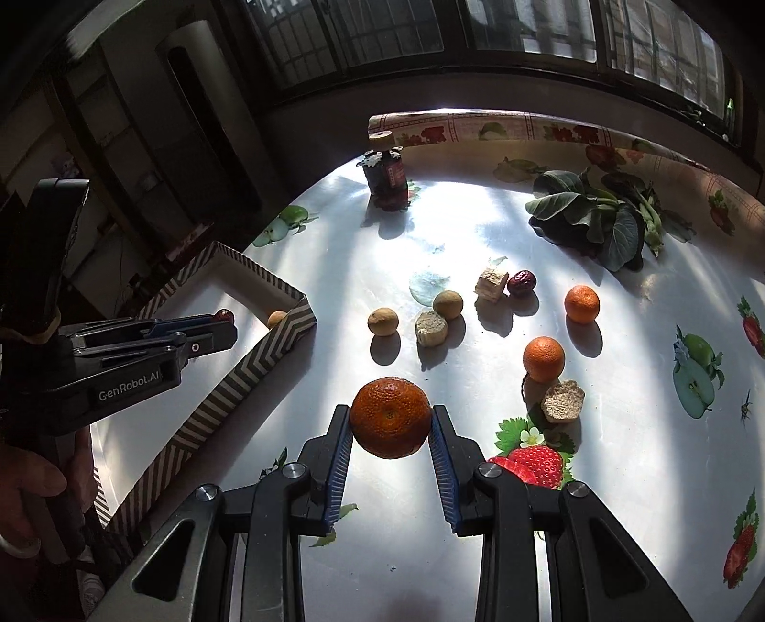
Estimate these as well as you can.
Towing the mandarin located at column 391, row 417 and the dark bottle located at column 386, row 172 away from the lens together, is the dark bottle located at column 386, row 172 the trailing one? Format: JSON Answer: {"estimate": "no"}
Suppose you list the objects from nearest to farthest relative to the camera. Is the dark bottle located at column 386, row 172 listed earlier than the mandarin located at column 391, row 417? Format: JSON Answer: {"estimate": "no"}
